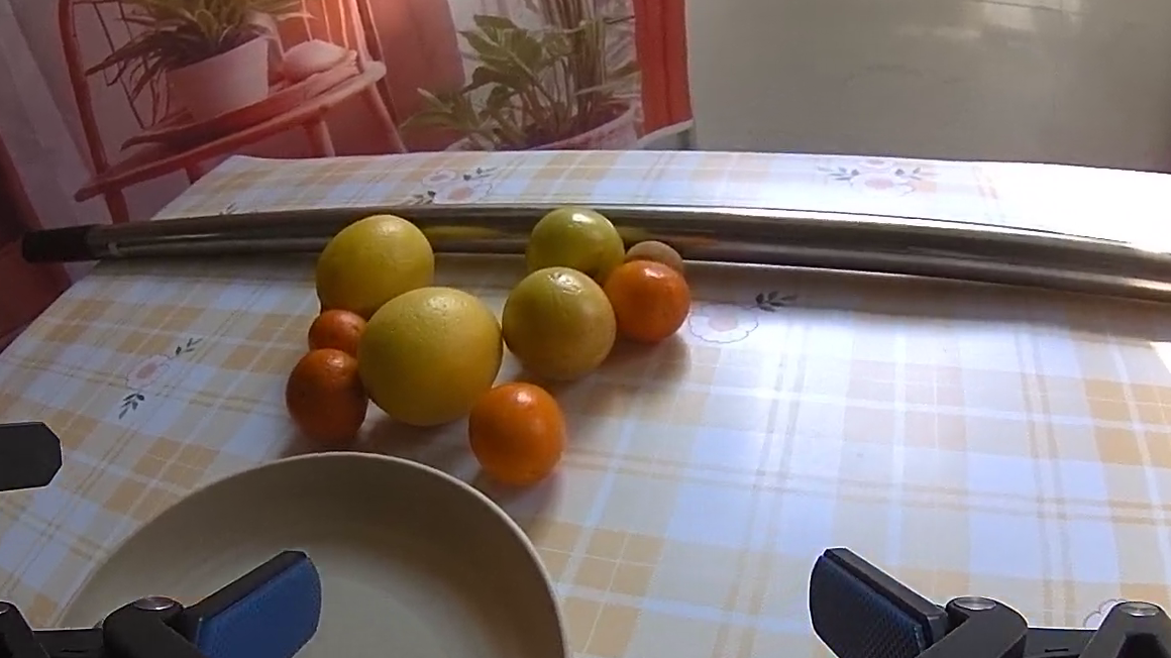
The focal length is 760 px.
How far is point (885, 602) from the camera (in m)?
0.10
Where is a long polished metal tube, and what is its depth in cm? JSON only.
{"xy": [749, 236], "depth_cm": 35.3}
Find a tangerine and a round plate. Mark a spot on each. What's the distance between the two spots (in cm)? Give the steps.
Tangerine: pixel (519, 432), depth ≈ 27.1 cm
Round plate: pixel (440, 637), depth ≈ 23.4 cm
Gap across the image ≈ 6.9 cm
Depth gap = 27.1 − 23.4 = 3.7 cm
Distance = √(gap across the image² + depth gap²) = √(6.9² + 3.7²) = 7.8 cm
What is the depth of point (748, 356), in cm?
31.8
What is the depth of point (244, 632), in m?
0.10
